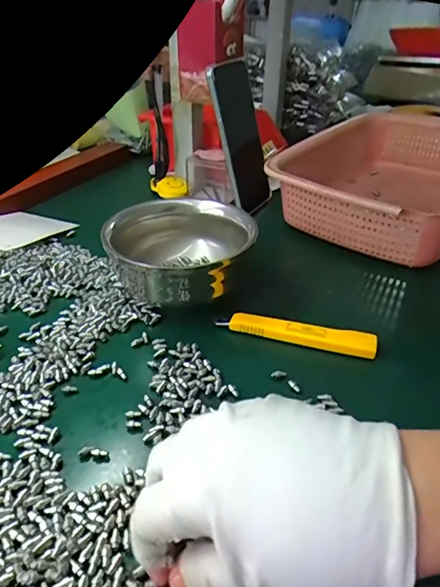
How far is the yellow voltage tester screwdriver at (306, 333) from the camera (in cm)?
35.5
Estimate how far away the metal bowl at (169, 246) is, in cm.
39.8
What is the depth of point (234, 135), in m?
0.518
